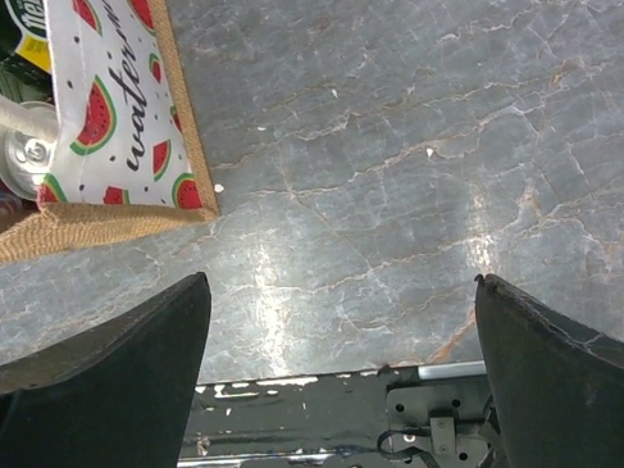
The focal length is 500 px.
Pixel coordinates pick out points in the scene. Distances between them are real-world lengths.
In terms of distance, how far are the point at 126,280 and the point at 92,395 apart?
0.339m

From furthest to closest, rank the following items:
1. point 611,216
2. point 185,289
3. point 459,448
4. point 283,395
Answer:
point 283,395 > point 459,448 > point 611,216 > point 185,289

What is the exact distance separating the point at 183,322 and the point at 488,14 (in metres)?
0.300

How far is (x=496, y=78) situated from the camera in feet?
1.080

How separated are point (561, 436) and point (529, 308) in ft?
0.102

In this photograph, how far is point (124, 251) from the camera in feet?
1.323

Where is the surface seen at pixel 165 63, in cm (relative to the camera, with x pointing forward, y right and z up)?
(37.6, -10.7, 12.5)

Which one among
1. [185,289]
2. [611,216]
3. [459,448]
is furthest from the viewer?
[459,448]

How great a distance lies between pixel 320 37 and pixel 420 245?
163 mm

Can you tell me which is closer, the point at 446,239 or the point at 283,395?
the point at 446,239

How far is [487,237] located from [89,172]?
25.0 cm

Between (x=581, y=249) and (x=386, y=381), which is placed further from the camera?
(x=386, y=381)

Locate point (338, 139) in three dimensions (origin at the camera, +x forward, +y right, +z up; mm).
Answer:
(357, 20, 68)

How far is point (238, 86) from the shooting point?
1.215 ft

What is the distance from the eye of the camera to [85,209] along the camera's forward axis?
253 millimetres

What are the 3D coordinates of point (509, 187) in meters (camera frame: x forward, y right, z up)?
(0.334, 0.135, 0.032)

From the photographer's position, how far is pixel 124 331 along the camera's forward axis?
0.104 metres

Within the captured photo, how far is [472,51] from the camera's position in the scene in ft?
1.086

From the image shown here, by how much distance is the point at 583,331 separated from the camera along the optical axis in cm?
9.6

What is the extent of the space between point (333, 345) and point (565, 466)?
29.2 cm

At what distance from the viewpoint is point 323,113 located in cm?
35.8

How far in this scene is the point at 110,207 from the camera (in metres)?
0.273

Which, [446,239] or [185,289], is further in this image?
[446,239]
